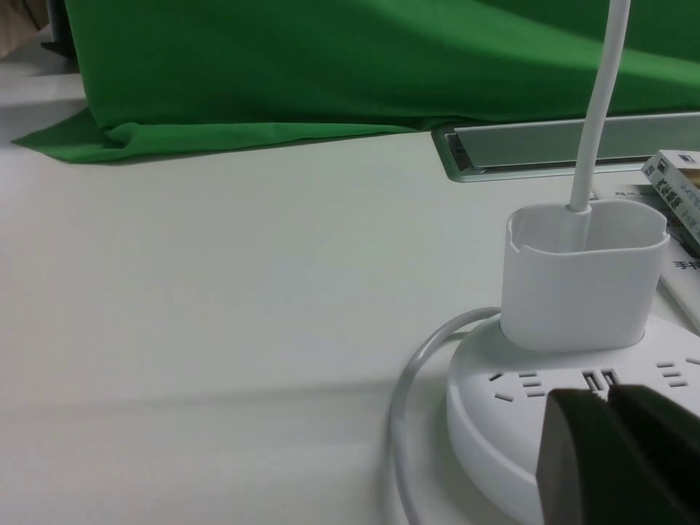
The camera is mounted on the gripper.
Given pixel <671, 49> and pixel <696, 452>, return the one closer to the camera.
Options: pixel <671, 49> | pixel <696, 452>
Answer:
pixel <696, 452>
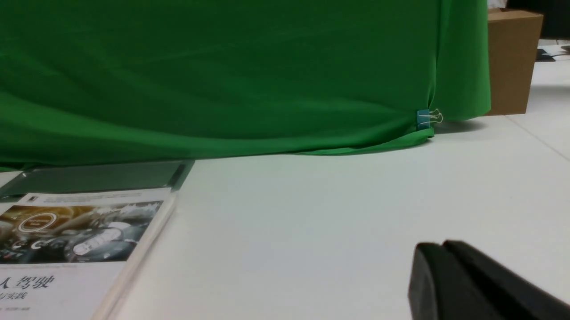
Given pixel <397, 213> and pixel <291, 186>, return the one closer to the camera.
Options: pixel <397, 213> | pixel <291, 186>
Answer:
pixel <397, 213>
